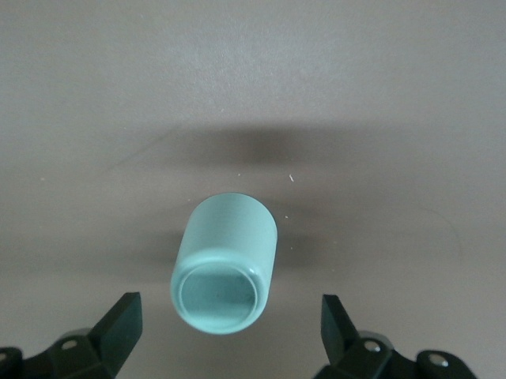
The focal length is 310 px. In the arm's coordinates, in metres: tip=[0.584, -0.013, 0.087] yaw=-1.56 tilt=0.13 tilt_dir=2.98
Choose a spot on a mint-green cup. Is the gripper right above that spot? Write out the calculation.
Mint-green cup: pixel (220, 283)
Spot straight below the gripper: (235, 293)
Gap right in the image: about -0.008 m
Gap up in the image: about 0.006 m
Image right, in the arm's axes = (cos(yaw), sin(yaw)) = (cos(-1.56), sin(-1.56)) = (0.011, -1.000)
Image up, in the arm's axes = (-sin(yaw), cos(yaw)) = (1.000, 0.011)
Move = gap right * image right + gap up * image up = -0.008 * (0.011, -1.000) + 0.006 * (1.000, 0.011) = (0.006, 0.008) m
Target = tip + move = (0.584, -0.013) + (0.006, 0.008) = (0.590, -0.005) m
Length of the move = sqrt(0.006^2 + 0.008^2) = 0.010 m
Lined up (within 0.02 m)? 0.010 < 0.02, so yes
